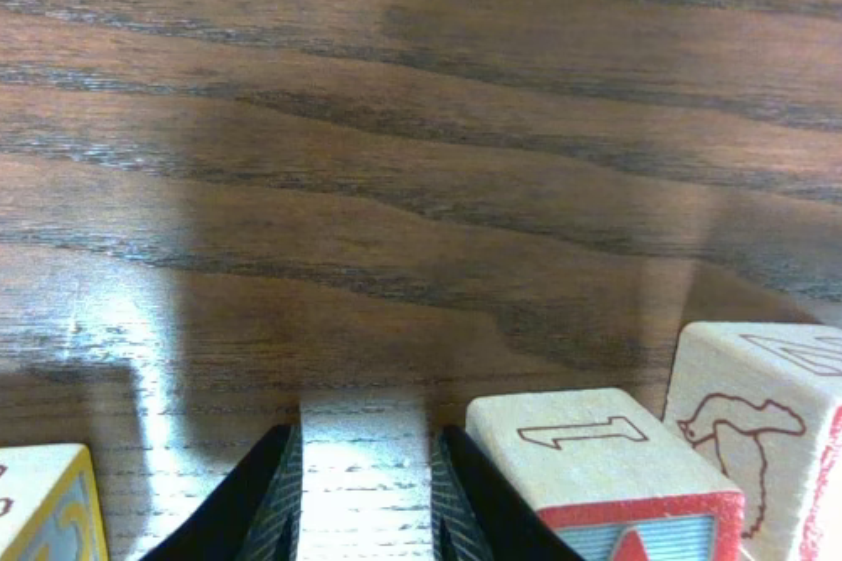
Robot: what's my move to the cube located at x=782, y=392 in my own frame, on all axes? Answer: Right 2.3in, up 0.9in and back 0.4in.
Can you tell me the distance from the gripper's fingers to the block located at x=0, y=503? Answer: 2.1in.
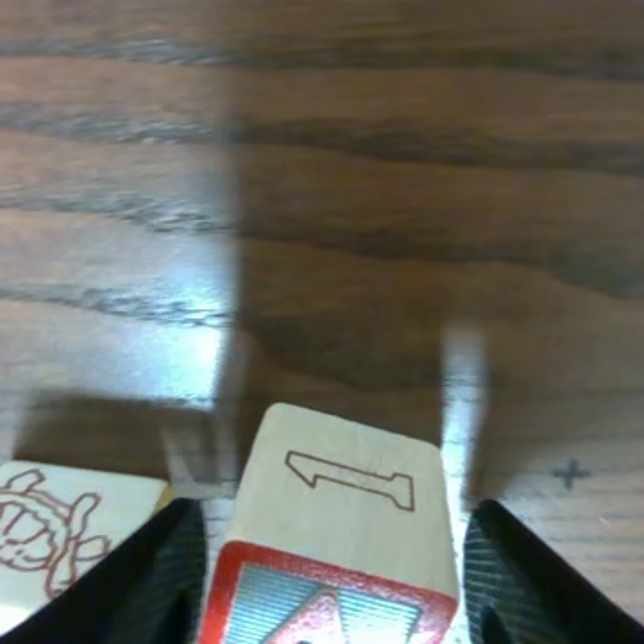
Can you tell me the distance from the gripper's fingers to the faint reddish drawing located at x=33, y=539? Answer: 1.8in.
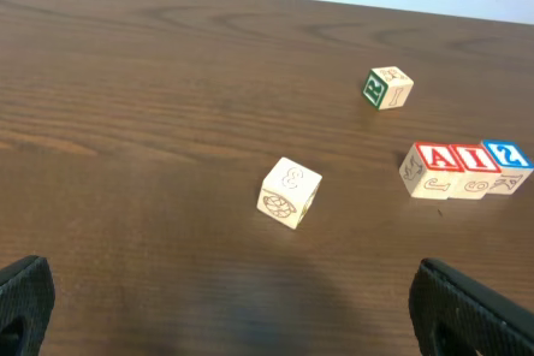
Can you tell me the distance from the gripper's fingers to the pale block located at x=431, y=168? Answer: 9.2in.
